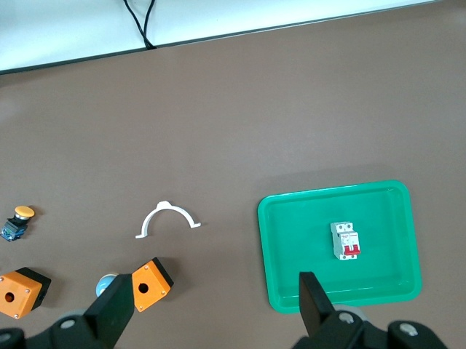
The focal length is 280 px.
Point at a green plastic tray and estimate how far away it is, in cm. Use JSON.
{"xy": [295, 219], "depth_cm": 64.4}
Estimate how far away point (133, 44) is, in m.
0.672
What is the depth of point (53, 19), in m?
0.680
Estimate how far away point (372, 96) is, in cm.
64.3
